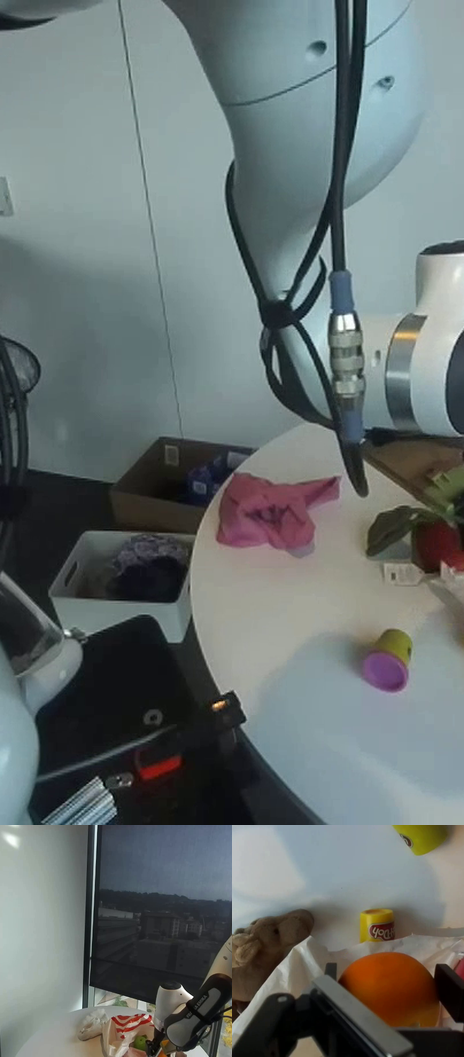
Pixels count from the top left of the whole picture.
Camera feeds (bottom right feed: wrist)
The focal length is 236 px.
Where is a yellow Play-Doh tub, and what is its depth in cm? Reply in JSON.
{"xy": [377, 925], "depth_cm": 25.9}
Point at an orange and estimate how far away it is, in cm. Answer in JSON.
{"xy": [390, 986], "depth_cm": 13.6}
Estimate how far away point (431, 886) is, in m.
0.27
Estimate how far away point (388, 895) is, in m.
0.28
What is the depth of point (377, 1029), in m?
0.08
